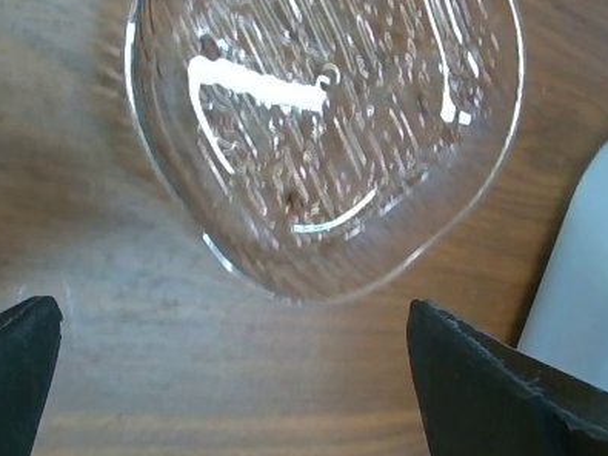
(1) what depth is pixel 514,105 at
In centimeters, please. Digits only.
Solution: 26.3
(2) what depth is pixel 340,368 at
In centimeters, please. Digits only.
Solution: 25.4
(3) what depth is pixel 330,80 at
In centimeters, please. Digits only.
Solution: 21.4
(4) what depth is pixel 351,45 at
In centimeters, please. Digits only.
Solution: 21.5
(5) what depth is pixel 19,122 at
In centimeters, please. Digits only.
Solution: 16.6
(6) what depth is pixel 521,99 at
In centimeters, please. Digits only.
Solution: 26.3
